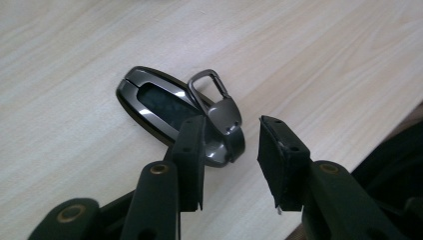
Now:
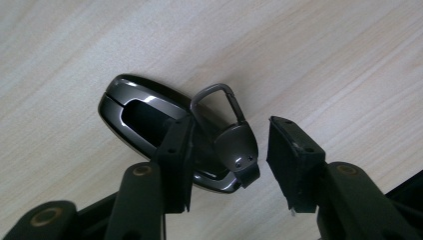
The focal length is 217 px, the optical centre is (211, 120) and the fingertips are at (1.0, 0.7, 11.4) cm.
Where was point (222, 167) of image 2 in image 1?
[214, 133]
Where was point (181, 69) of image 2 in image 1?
[181, 68]
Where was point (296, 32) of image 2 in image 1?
[262, 46]
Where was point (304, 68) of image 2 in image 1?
[270, 71]
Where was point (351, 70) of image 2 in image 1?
[302, 74]
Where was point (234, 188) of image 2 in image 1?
[225, 160]
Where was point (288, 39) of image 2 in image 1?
[257, 51]
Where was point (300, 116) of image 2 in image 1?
[272, 107]
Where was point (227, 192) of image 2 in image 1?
[219, 164]
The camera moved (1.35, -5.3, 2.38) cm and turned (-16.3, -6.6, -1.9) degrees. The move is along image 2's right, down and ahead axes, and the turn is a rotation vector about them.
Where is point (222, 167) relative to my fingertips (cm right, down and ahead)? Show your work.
Same point in image 1: (214, 133)
Lens distortion: small
Corrected for the turn = (214, 133) rotated by (16.3, 6.6, 1.9) degrees = (240, 71)
Shift in y = 71 - 167 = -96 px
Pixels from centre = 71 - 120 = -49 px
Depth = (focal length · move down - pixels from centre · move ahead) / shift = (217 · (-5.3) - (-49) · 2.38) / (-96) = (-1150.1 - (-116.62)) / (-96) = -1033.48 / (-96) = 10.8 cm
Right of the camera = (x - centre x) · depth / focal length = (222 - 211) · 10.8 / 217 = 0.5 cm
Down from the camera = (y - centre y) · depth / focal length = (167 - 120) · 10.8 / 217 = 2.3 cm
From the fingertips = (right, down, depth) - fingertips = (0.5, 2.3, 10.8) - (1.0, 0.7, 11.4) = (-0.5, 1.6, -0.6) cm
Would the fingertips close on that exact spot? maybe
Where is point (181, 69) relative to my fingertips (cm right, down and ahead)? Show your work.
Same point in image 1: (181, 68)
Lens distortion: small
Corrected for the turn = (181, 68) rotated by (16.3, 6.6, 1.9) degrees = (207, -4)
Shift in y = -4 - 69 = -73 px
Pixels from centre = -4 - 120 = -124 px
Depth = (focal length · move down - pixels from centre · move ahead) / shift = (217 · (-5.3) - (-124) · 2.38) / (-73) = (-1150.1 - (-295.12)) / (-73) = -854.98 / (-73) = 11.7 cm
Right of the camera = (x - centre x) · depth / focal length = (181 - 211) · 11.7 / 217 = -1.6 cm
Down from the camera = (y - centre y) · depth / focal length = (69 - 120) · 11.7 / 217 = -2.7 cm
From the fingertips = (right, down, depth) - fingertips = (-1.6, -2.7, 11.7) - (1.0, 0.7, 11.4) = (-2.6, -3.4, 0.3) cm
Would the fingertips close on that exact spot? no
